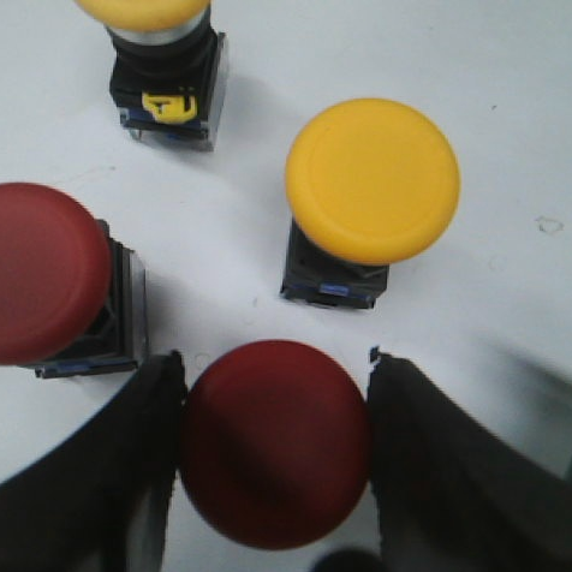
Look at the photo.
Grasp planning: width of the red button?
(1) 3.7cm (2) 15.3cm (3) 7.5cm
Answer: 1
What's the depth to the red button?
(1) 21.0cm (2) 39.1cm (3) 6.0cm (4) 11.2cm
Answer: 4
